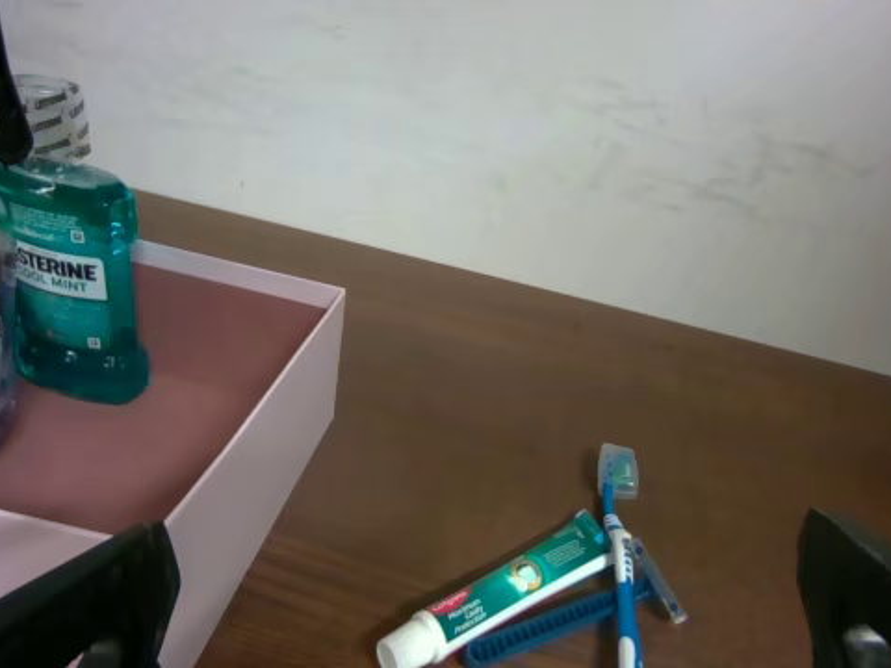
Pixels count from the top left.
(1) left or right for the blue toothbrush at (615, 462)
Use a full sentence.
Solution: To line up with the blue toothbrush at (615, 462), the gripper must shift right.
(2) left or right for the toothpaste tube at (567, 557)
Use a full sentence.
Solution: To line up with the toothpaste tube at (567, 557), the gripper must shift right.
(3) left or right for the mouthwash at (58, 203)
Use a full sentence.
Solution: To line up with the mouthwash at (58, 203), the gripper must shift left.
(4) How far in the gripper's pointing direction does the toothpaste tube at (567, 557) lie beyond the fingertips? Use a full sentence.
Solution: Ignoring sideways offset, the toothpaste tube at (567, 557) is ahead of the fingertips along the tool axis by 6.3 inches.
(5) Report the distance the blue toothbrush at (615, 462) lies ahead of the fingertips along the gripper's heading. Use a full sentence.
Solution: The fingertips would draw even with the blue toothbrush at (615, 462) after a forward move of 9.4 inches.
(6) Looking down the gripper's axis, how far ahead of the tips is the mouthwash at (58, 203)? Use a full sentence.
Solution: Projected onto the approach axis, the distance from the fingertips to the mouthwash at (58, 203) comes to 8.6 inches.
